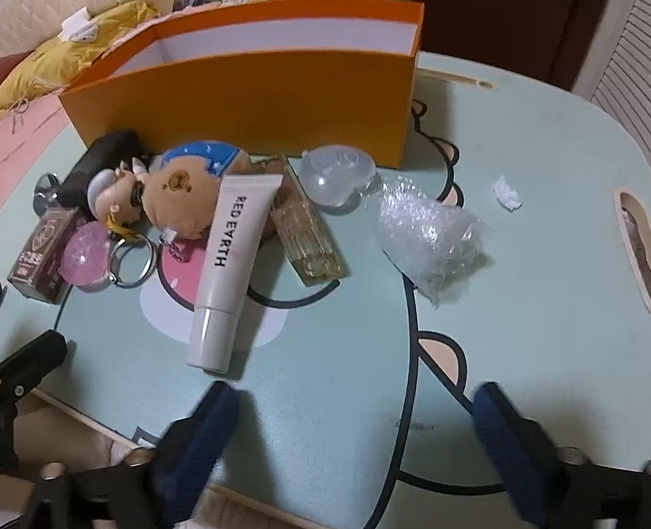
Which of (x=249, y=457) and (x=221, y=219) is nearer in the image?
(x=249, y=457)

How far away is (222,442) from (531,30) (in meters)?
0.982

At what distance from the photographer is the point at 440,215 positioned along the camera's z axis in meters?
0.128

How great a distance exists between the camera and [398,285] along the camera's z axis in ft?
0.483

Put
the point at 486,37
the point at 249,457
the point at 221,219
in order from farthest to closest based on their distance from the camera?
the point at 486,37, the point at 221,219, the point at 249,457

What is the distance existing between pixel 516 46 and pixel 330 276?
2.947 ft

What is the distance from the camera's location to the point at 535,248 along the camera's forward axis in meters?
0.154

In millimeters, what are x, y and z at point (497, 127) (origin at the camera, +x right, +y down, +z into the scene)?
(123, -104, 212)

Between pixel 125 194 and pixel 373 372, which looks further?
pixel 125 194

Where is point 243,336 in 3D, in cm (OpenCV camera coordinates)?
(-3.5, 3.0, 14.0)

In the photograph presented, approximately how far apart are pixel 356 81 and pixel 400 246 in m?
0.081

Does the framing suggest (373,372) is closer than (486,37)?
Yes

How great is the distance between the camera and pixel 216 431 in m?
0.091

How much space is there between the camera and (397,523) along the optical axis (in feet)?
0.312

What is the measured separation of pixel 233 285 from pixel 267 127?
0.324 ft

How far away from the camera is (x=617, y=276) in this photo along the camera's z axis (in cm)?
14.1

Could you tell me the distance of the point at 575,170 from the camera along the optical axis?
18.7cm

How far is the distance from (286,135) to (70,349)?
0.170 meters

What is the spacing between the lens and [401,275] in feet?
0.491

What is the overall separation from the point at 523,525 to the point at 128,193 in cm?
24.6

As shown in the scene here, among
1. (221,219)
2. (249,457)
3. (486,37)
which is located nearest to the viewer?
(249,457)

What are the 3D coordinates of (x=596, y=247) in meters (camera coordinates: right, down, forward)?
(0.158, -0.014, 0.152)

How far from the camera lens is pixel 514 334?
5.15 inches
